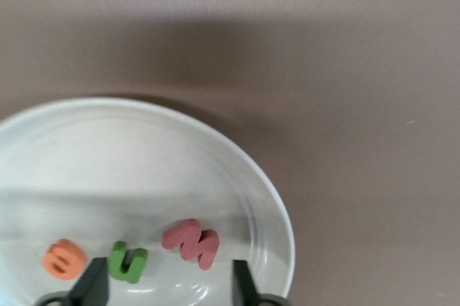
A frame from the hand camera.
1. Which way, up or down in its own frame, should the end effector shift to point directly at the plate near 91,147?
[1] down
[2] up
2
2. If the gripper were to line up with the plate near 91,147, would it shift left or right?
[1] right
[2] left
2
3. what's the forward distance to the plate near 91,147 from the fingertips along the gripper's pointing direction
1.7 centimetres.
